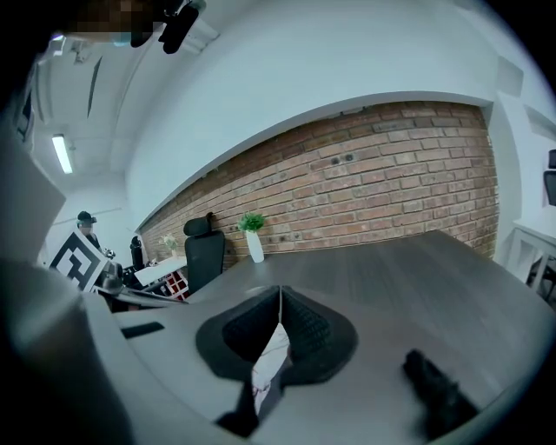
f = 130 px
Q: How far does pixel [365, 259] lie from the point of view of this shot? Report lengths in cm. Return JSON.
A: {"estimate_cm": 48.1}
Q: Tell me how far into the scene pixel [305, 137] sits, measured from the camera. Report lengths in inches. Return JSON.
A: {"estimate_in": 24.5}
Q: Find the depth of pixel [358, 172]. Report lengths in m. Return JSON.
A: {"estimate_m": 0.563}
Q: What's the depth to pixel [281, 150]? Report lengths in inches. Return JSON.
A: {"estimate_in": 27.1}
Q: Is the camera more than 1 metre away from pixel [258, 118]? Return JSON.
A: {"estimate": false}
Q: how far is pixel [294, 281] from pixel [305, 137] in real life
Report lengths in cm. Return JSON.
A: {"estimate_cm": 70.1}
